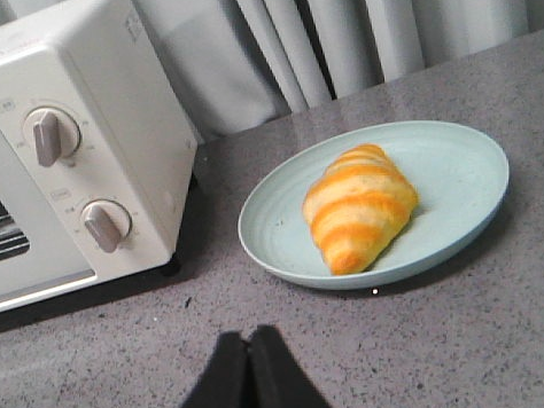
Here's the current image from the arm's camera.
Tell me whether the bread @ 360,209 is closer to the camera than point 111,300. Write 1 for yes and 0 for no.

1

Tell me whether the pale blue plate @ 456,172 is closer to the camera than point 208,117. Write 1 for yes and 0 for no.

1

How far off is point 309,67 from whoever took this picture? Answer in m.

It's roughly 0.628 m from the lens.

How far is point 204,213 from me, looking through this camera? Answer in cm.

Point 204,213 sits about 53.1 cm away.

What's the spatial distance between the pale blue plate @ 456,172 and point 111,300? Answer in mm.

It's about 293 mm.

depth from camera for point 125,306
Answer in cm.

I'd estimate 44.6 cm.

